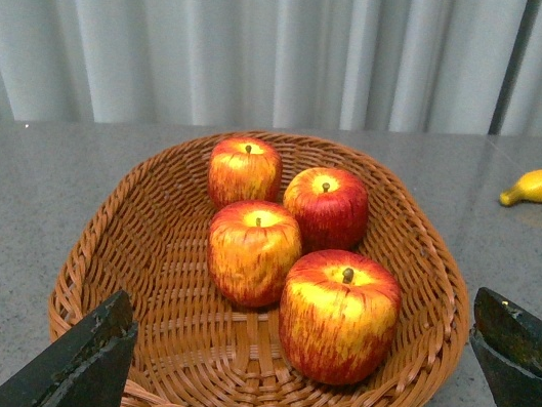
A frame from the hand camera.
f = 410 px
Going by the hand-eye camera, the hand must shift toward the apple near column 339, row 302 down.
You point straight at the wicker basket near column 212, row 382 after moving 1 inch to the left and 5 inches down.
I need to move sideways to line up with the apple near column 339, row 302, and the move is 1 inch to the right.
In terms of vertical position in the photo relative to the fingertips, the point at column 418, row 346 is further down.
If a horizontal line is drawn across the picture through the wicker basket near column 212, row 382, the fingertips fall above it.
